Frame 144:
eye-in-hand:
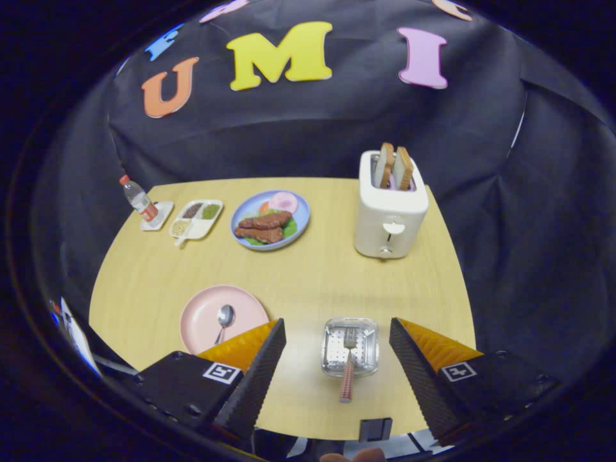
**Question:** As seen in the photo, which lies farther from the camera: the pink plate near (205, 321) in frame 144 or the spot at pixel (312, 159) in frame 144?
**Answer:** The spot at pixel (312, 159) in frame 144, by depth.

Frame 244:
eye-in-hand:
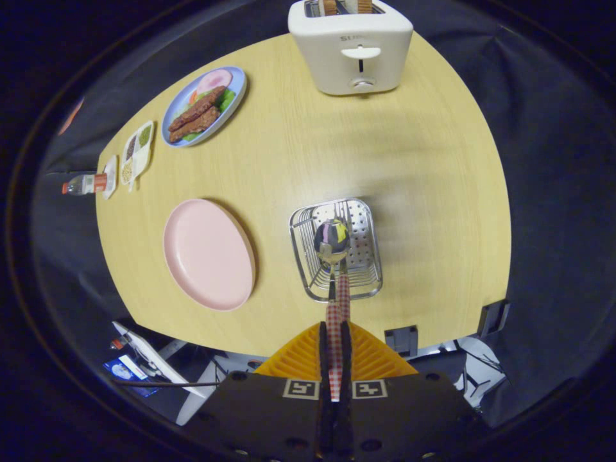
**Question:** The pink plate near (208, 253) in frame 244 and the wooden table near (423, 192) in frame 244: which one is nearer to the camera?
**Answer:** The wooden table, by the look of it.

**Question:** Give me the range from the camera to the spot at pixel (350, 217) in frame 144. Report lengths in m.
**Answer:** 0.517m from the camera.

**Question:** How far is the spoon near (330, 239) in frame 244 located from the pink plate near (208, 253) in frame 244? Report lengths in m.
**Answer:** They're about 0.249m apart.

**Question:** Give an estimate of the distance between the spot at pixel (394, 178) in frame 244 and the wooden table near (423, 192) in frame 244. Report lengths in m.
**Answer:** The distance is about 0.046m.

